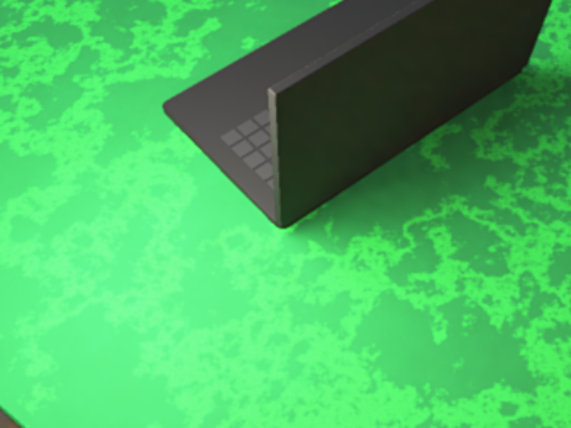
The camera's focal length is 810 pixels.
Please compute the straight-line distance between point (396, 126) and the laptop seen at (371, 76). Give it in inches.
4.0in
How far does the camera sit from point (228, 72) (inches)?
32.7in
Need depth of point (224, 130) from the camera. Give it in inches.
30.7in
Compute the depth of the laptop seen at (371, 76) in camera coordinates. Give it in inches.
23.7in
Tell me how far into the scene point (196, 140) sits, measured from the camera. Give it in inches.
30.6in
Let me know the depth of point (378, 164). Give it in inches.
28.9in
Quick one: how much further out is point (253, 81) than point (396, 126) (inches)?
4.8in
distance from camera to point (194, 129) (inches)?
30.9in
